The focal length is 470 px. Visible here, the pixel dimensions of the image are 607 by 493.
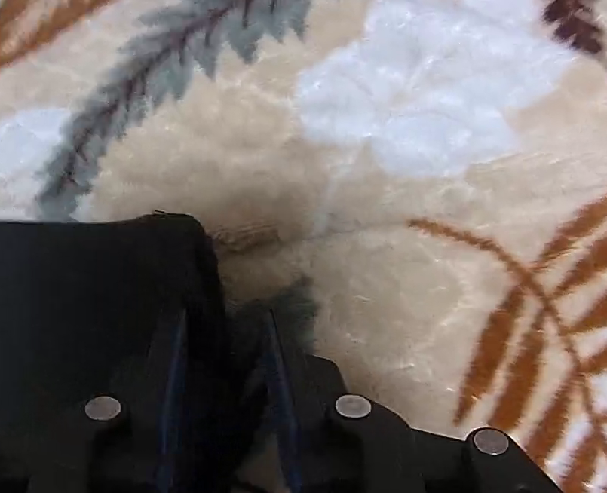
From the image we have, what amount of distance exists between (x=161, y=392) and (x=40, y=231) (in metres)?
0.119

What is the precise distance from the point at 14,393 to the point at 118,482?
0.365 feet

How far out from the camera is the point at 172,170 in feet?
0.554

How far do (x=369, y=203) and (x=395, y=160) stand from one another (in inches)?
0.72

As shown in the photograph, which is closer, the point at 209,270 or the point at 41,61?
the point at 209,270

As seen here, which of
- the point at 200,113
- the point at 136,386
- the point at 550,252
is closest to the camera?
the point at 136,386

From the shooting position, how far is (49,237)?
0.530 feet

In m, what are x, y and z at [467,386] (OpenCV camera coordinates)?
(0.051, 0.043, 0.131)

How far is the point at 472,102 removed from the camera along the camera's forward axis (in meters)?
0.157

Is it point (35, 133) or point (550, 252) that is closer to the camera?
point (550, 252)

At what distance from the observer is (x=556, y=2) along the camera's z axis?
0.545 ft

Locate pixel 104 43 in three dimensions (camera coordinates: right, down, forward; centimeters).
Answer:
(-9.6, -10.0, 19.6)

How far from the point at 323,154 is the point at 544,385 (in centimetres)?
10.8

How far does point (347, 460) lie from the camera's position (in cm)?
7.2

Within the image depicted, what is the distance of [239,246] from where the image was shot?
0.507 ft

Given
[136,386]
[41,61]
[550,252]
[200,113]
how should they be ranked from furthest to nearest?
[41,61] → [200,113] → [550,252] → [136,386]

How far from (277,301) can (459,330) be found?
58 mm

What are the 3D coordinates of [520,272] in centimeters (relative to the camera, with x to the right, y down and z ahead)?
(7.0, 1.0, 13.8)

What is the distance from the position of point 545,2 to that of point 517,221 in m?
0.108

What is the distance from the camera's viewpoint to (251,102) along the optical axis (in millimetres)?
172

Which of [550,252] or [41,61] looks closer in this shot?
[550,252]

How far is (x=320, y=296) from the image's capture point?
14.6 centimetres

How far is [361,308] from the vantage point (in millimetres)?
143
